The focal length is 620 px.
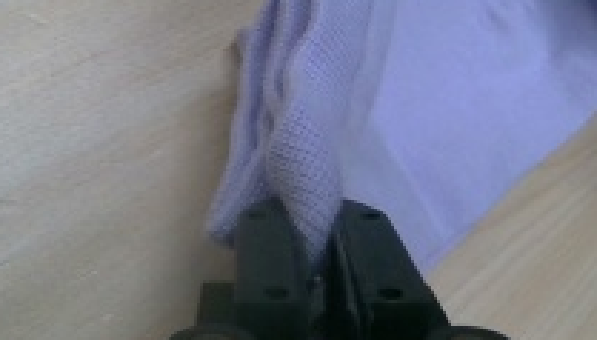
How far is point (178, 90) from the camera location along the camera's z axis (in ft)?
0.50

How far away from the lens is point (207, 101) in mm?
156

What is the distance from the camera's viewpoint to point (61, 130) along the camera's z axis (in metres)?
0.14

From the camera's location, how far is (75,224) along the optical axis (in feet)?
0.44

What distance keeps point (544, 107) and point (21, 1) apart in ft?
0.50

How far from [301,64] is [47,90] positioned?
0.06 m

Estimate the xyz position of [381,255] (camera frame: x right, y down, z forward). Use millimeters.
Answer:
(12, 12, 90)

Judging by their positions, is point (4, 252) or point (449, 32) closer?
point (4, 252)

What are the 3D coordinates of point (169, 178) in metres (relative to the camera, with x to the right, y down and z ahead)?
(-0.031, 0.002, 0.146)

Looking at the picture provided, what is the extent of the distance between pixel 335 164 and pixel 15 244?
6.9cm

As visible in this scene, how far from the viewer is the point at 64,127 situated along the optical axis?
0.14m

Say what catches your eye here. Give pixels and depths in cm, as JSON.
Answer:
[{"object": "sock", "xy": [469, 27], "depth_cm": 19.3}]

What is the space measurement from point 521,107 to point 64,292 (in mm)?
142

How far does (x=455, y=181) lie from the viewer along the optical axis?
179 millimetres

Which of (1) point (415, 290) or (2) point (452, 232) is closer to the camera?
(1) point (415, 290)

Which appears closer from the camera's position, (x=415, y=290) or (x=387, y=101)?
(x=415, y=290)

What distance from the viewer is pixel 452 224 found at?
6.90 inches

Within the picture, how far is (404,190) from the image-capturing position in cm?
17.0
